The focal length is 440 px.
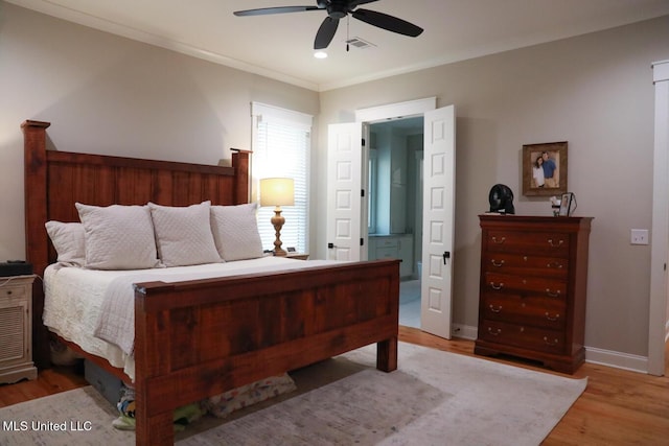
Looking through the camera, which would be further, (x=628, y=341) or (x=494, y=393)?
(x=628, y=341)

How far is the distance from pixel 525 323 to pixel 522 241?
681 millimetres

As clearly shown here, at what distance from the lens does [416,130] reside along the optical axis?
26.4 feet

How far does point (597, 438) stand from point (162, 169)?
12.7ft

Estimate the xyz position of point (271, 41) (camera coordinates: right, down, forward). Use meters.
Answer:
(-0.61, -1.75, 4.19)

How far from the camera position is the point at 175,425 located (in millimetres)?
2385

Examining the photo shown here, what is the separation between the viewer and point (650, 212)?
344cm

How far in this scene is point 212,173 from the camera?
4.50m

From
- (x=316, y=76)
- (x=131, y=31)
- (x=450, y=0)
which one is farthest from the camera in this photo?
(x=316, y=76)

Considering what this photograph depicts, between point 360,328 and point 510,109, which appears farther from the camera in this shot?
point 510,109

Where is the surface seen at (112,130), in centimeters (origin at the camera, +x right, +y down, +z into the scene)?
(-196, -82, 385)

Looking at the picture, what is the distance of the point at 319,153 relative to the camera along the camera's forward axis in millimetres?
5703

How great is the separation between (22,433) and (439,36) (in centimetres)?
420

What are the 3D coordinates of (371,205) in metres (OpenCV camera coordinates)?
(0.69, -0.33, 8.06)

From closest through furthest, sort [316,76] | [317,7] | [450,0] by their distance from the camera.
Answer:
[317,7] < [450,0] < [316,76]

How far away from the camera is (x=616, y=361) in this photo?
11.8ft

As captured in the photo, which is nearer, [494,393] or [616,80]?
[494,393]

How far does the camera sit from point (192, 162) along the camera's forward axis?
4.44 m

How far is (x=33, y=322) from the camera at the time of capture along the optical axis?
3.27 m

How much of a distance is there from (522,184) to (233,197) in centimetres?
290

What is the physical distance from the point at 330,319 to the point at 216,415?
0.87 meters

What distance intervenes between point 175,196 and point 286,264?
153cm

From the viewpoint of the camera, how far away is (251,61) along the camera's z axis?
4.78 meters
